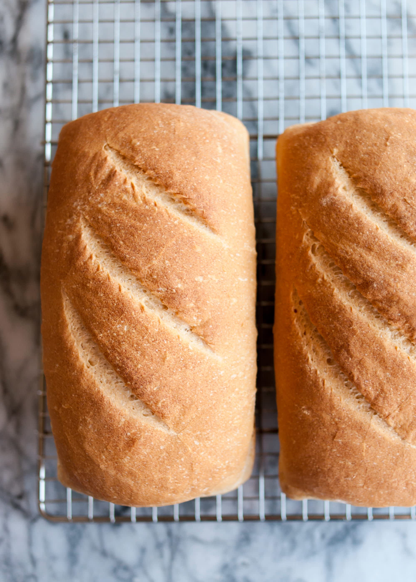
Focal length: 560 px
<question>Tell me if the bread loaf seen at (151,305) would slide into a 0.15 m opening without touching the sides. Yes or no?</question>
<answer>yes</answer>
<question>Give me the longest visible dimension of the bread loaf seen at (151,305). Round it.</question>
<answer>0.22 m</answer>
